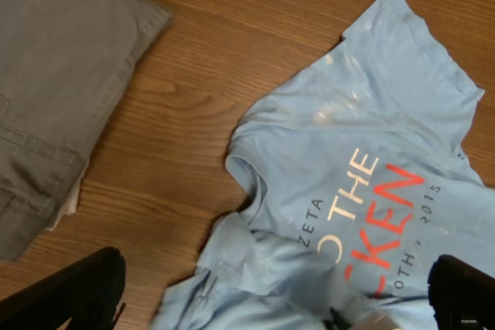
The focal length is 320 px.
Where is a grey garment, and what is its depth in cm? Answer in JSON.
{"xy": [61, 28], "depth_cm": 26.4}
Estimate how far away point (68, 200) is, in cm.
31.6
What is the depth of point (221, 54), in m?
0.357
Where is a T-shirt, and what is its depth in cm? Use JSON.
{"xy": [374, 201], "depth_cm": 39.0}
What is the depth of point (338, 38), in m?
0.384
